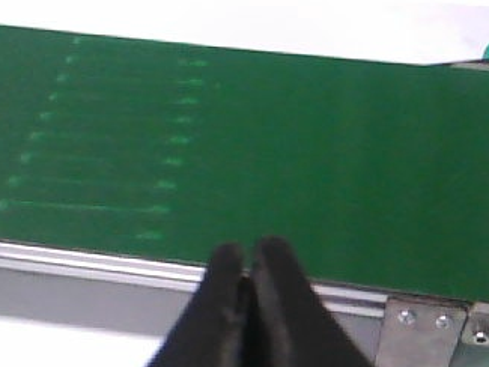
Prompt: If the metal bracket were dragged vertically to the bottom of the photo, would the bottom-right quarter contain it? Return JSON.
Response: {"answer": "yes"}

Prompt: The metal bracket should sit in the middle of the final image. Adding canvas is not allowed, only trimming: which side, left or right? Return JSON.
Response: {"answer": "left"}

